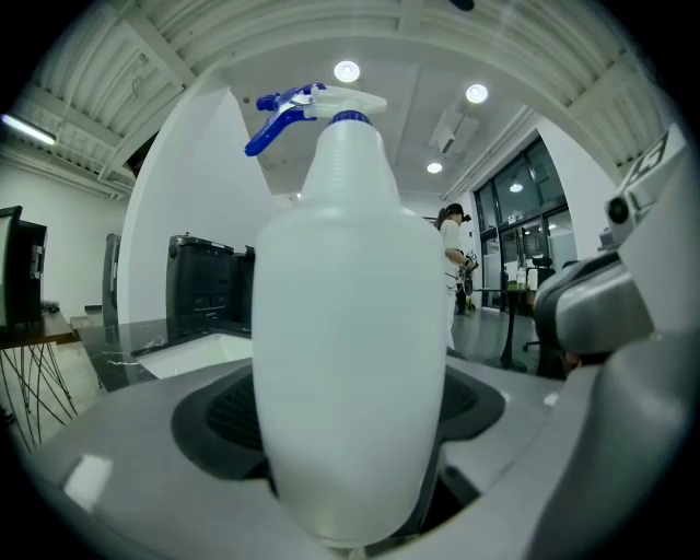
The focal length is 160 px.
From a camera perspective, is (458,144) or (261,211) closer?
(261,211)

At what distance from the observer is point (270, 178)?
20.516 ft

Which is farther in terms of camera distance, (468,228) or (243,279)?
(468,228)

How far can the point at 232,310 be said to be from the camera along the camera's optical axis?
142.9 centimetres

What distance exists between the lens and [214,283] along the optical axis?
3.762ft

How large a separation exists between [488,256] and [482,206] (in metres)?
1.88

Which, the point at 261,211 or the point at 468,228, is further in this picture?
the point at 468,228

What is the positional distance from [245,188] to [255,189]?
376mm

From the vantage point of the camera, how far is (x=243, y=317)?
155.3cm

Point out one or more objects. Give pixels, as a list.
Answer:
- spray bottle (350, 329)

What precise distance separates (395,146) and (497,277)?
547.1 cm

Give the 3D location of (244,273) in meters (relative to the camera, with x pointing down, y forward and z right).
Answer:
(-0.058, 1.505, -1.063)

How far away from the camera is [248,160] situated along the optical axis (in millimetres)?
2178

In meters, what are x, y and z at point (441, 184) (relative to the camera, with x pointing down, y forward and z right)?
(-3.975, 5.789, 3.806)

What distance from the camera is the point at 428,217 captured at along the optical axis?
6081 mm

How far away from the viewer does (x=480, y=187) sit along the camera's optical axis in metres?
4.61

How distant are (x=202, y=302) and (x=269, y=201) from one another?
289.0 centimetres

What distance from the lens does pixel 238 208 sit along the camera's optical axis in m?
2.06
